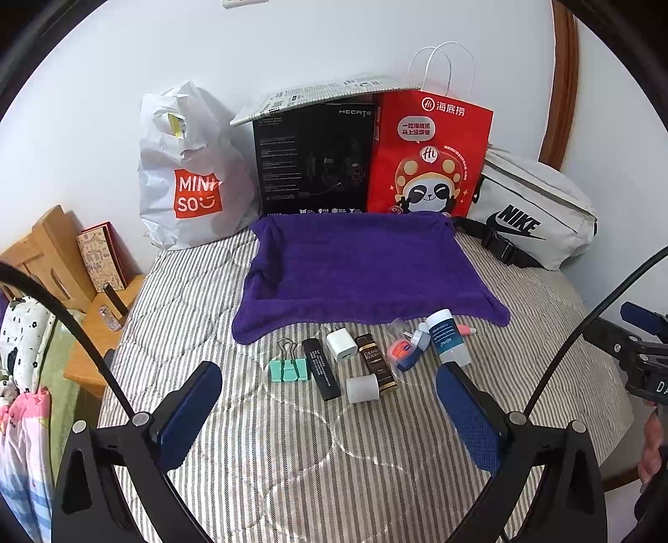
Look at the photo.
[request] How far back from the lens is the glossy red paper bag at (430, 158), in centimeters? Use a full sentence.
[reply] Along the camera's viewing axis, the glossy red paper bag at (430, 158) is 40.7 cm out.
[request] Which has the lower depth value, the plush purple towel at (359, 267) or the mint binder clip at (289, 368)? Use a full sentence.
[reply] Of the mint binder clip at (289, 368) and the plush purple towel at (359, 267), the one nearer the lens is the mint binder clip.
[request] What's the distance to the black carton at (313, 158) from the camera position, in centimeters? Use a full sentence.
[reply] The camera sees the black carton at (313, 158) at a depth of 41.4 cm.
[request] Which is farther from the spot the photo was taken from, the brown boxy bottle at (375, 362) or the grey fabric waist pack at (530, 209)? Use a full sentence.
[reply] Checking the brown boxy bottle at (375, 362) against the grey fabric waist pack at (530, 209), the farther from the camera turns out to be the grey fabric waist pack.
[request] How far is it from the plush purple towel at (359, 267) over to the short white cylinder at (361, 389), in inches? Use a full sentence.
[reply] The straight-line distance between the plush purple towel at (359, 267) and the short white cylinder at (361, 389) is 8.2 in.
